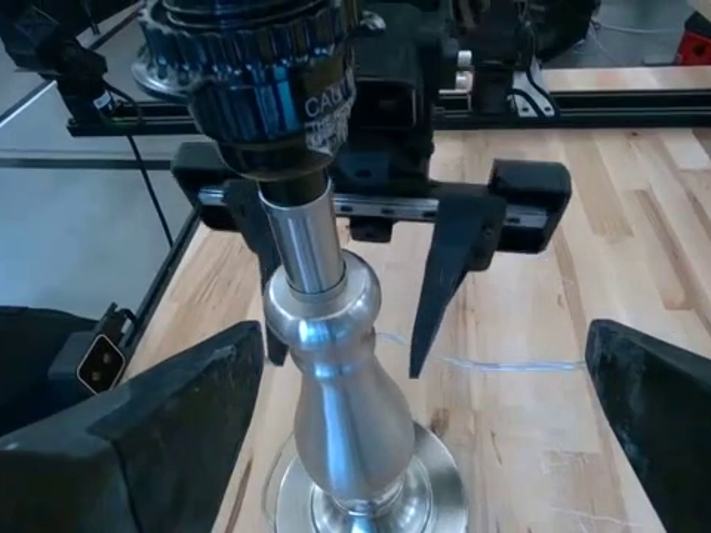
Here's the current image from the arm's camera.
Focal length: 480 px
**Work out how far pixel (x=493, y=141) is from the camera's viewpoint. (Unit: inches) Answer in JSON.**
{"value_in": 25.5}

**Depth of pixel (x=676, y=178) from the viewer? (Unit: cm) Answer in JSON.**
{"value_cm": 55.1}

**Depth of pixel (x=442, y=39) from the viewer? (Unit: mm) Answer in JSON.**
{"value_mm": 201}

